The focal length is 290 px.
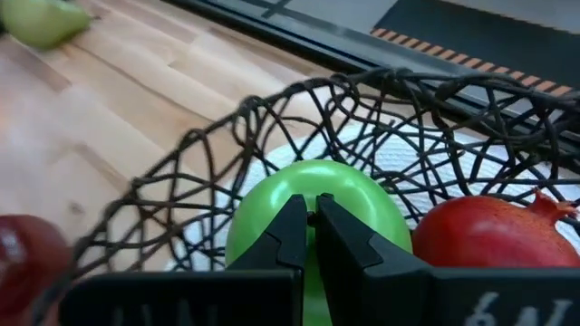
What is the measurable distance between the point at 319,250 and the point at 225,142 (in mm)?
219

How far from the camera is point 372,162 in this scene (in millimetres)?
211

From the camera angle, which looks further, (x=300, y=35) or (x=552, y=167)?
(x=300, y=35)

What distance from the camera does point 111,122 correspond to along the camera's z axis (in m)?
0.33

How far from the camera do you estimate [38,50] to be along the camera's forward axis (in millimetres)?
416

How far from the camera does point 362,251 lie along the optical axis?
0.07 m

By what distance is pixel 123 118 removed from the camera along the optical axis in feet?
1.07

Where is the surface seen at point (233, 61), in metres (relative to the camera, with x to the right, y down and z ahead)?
(-0.068, -0.121, 0.360)

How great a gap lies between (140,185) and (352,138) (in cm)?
19.2

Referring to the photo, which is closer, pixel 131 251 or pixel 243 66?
pixel 131 251

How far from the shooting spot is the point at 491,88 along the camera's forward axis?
15.5 cm

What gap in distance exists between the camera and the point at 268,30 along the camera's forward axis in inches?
14.33

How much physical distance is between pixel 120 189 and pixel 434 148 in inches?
10.62

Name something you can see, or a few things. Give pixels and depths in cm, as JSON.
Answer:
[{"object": "red pomegranate-like fruit", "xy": [484, 233], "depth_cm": 14.1}]

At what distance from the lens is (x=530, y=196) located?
18.2 cm

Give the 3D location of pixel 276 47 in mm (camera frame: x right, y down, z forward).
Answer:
(-15, -140, 365)

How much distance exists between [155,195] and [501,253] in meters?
0.26

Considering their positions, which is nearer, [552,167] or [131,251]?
[552,167]
